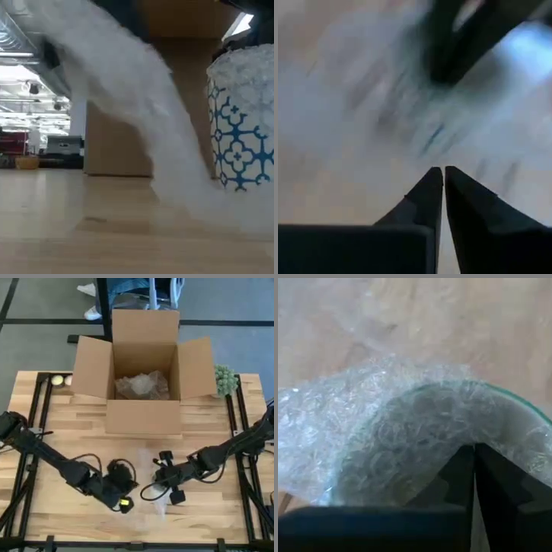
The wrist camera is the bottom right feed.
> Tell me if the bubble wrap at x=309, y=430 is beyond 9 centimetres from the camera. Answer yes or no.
yes
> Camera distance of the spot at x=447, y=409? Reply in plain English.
Along the camera's viewing axis, the spot at x=447, y=409 is 11.8 centimetres out.
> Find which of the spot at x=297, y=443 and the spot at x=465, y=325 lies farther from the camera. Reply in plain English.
Of the spot at x=297, y=443 and the spot at x=465, y=325, the one with the larger depth is the spot at x=465, y=325.
